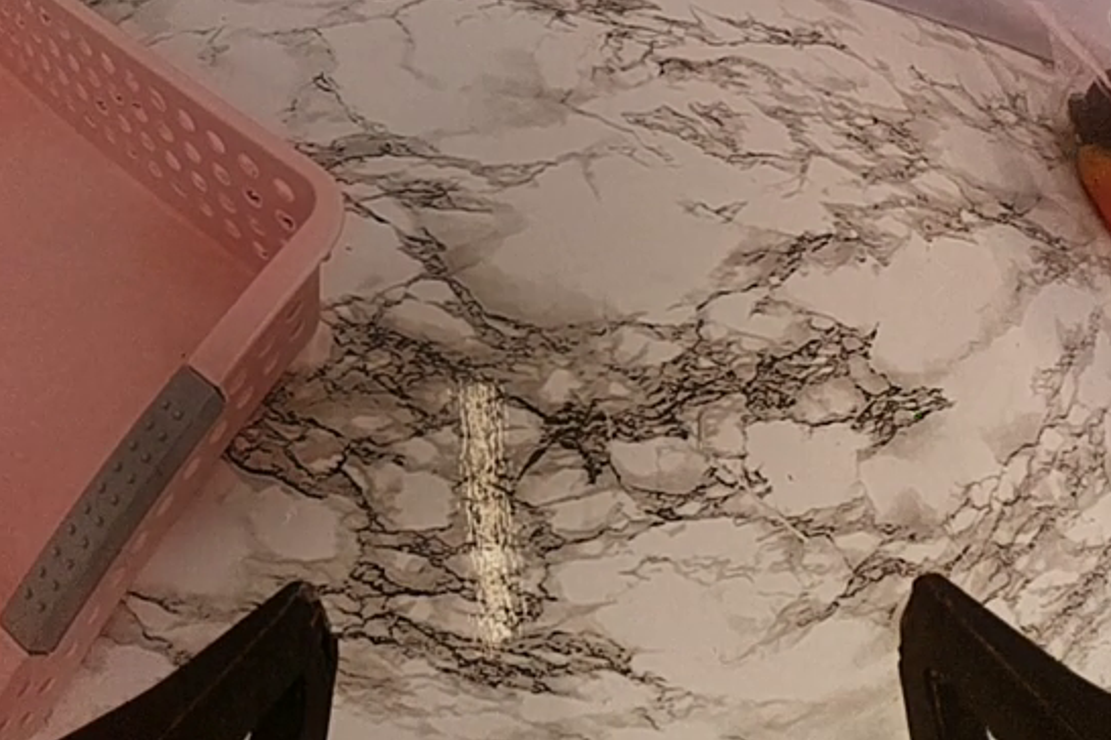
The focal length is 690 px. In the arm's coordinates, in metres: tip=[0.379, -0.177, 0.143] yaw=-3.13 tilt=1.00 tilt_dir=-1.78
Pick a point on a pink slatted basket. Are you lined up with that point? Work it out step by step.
Pink slatted basket: pixel (137, 236)
Going straight down, the gripper lands at: (488, 629)
Offset right in the image ≈ -0.152 m
Offset up in the image ≈ 0.127 m
Image right, in the arm's axes = (cos(yaw), sin(yaw)) = (cos(-3.13), sin(-3.13)) = (-1.000, -0.012)
Image up, in the arm's axes = (-sin(yaw), cos(yaw)) = (0.012, -1.000)
Move = offset right × image right + offset up × image up = -0.152 × (-1.000, -0.012) + 0.127 × (0.012, -1.000) = (0.154, -0.125) m
Goal = tip + move = (0.379, -0.177) + (0.154, -0.125) = (0.533, -0.302) m
Length of the move = √(0.154² + (-0.125)²) = 0.198 m
Lined up (within 0.02 m)? 0.198 ≥ 0.02, so no
